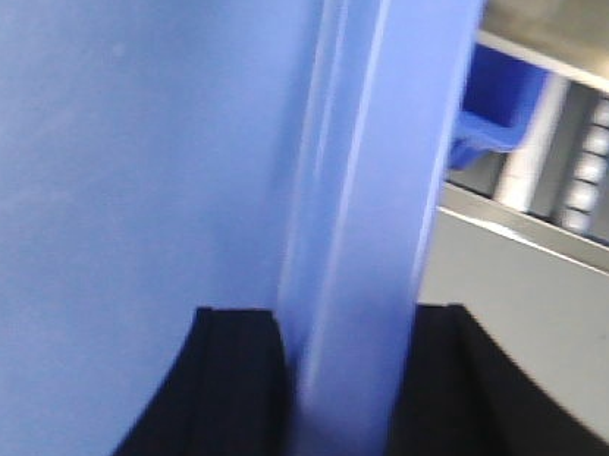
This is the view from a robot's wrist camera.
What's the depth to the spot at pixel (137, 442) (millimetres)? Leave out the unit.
82
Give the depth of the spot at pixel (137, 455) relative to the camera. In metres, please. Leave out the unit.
0.080
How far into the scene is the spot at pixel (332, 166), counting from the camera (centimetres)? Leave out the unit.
10.9
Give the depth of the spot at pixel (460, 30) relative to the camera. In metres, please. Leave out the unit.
0.101
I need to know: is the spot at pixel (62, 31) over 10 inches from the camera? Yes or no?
No.
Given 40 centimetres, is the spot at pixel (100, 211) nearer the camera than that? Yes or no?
Yes.
